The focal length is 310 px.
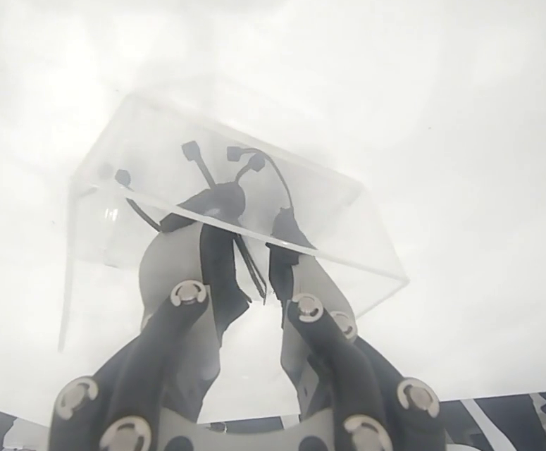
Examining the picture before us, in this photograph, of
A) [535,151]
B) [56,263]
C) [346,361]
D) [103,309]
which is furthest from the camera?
[103,309]

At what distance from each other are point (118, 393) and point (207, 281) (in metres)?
0.036

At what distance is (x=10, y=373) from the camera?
0.238 m

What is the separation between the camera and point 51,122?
99mm

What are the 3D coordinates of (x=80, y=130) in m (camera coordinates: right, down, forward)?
(-0.065, -0.032, 0.102)

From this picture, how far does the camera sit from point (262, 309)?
191mm

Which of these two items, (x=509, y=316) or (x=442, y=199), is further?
(x=509, y=316)

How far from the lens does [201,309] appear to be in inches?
3.24

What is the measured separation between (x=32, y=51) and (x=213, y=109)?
0.052 meters

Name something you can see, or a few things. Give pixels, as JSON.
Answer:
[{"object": "clear box", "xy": [362, 255]}]

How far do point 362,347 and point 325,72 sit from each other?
80 millimetres

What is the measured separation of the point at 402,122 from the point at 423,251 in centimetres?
7.4

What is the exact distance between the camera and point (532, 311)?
0.208 meters

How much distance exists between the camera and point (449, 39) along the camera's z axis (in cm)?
9.3

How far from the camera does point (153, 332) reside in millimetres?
76

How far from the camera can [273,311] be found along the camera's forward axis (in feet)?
0.634

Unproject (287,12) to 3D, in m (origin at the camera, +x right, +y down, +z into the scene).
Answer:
(0.003, -0.056, 0.084)

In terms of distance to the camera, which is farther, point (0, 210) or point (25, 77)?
point (0, 210)
